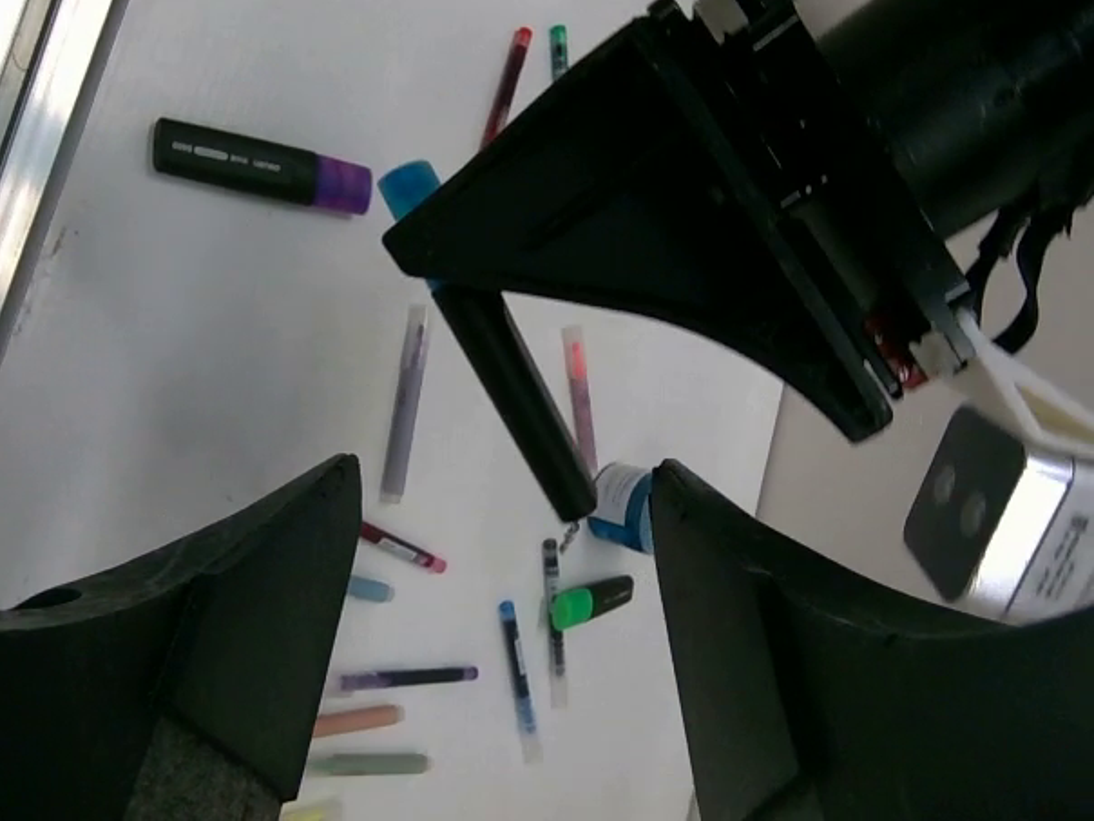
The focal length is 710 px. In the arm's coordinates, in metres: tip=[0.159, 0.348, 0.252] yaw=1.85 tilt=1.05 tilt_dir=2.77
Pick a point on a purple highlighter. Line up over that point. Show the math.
Purple highlighter: at (218, 158)
Going straight down, the gripper lands at: (127, 383)
Gap right in the picture ≈ 0.038 m
Gap up in the picture ≈ 0.100 m
Picture right, in the arm's axes = (cos(yaw), sin(yaw)) = (cos(1.85), sin(1.85)) = (-0.276, 0.961)
Picture up, in the arm's axes = (-sin(yaw), cos(yaw)) = (-0.961, -0.276)
Move = gap right · picture right + gap up · picture up = 0.038 · (-0.276, 0.961) + 0.100 · (-0.961, -0.276) = (-0.107, 0.009) m
Target = tip + move = (0.159, 0.348) + (-0.107, 0.009) = (0.052, 0.357) m
Length of the move = √((-0.107)² + 0.009²) = 0.107 m
Lined up before moving (within 0.02 m)? 0.107 ≥ 0.02, so no
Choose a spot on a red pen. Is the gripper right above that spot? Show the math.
Red pen: at (517, 58)
Going straight down, the gripper lands at: (127, 383)
Gap right in the picture ≈ 0.234 m
Gap up in the picture ≈ 0.192 m
Picture right, in the arm's axes = (cos(yaw), sin(yaw)) = (cos(1.85), sin(1.85)) = (-0.276, 0.961)
Picture up, in the arm's axes = (-sin(yaw), cos(yaw)) = (-0.961, -0.276)
Move = gap right · picture right + gap up · picture up = 0.234 · (-0.276, 0.961) + 0.192 · (-0.961, -0.276) = (-0.249, 0.172) m
Target = tip + move = (0.159, 0.348) + (-0.249, 0.172) = (-0.090, 0.520) m
Length of the move = √((-0.249)² + 0.172²) = 0.303 m
Lined up (within 0.02 m)? 0.303 ≥ 0.02, so no
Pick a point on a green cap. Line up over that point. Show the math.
Green cap: at (573, 608)
Going straight down, the gripper lands at: (127, 383)
Gap right in the picture ≈ 0.287 m
Gap up in the picture ≈ -0.188 m
Picture right, in the arm's axes = (cos(yaw), sin(yaw)) = (cos(1.85), sin(1.85)) = (-0.276, 0.961)
Picture up, in the arm's axes = (-sin(yaw), cos(yaw)) = (-0.961, -0.276)
Move = gap right · picture right + gap up · picture up = 0.287 · (-0.276, 0.961) + (-0.188) · (-0.961, -0.276) = (0.101, 0.328) m
Target = tip + move = (0.159, 0.348) + (0.101, 0.328) = (0.260, 0.676) m
Length of the move = √(0.101² + 0.328²) = 0.343 m
Lined up before moving (within 0.02 m)? 0.343 ≥ 0.02, so no
